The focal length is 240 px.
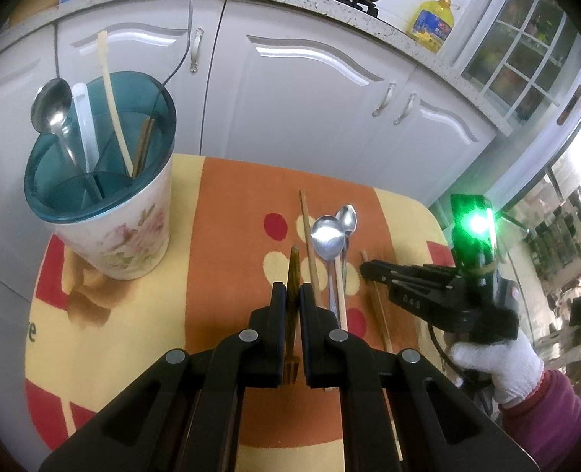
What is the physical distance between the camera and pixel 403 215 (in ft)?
1.179

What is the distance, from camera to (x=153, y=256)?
0.592ft

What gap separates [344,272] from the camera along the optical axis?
25.9cm

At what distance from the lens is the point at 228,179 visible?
0.283m

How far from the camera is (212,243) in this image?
0.760 feet

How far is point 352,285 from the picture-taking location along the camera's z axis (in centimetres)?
25.6

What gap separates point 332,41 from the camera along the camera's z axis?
36.1 cm

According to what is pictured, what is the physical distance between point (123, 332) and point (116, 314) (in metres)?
0.018

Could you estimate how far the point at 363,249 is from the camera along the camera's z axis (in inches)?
11.46

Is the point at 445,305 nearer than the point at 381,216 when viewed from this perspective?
Yes

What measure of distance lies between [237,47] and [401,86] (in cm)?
39.2

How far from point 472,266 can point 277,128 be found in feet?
1.773

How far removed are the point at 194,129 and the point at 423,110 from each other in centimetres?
61.6

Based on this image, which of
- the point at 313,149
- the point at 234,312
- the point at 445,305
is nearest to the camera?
the point at 445,305

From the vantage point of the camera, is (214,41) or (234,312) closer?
(234,312)

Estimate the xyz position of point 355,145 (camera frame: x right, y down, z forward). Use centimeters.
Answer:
(18.3, -25.5, 61.3)

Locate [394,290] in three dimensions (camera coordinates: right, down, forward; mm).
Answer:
(90, 47, 186)
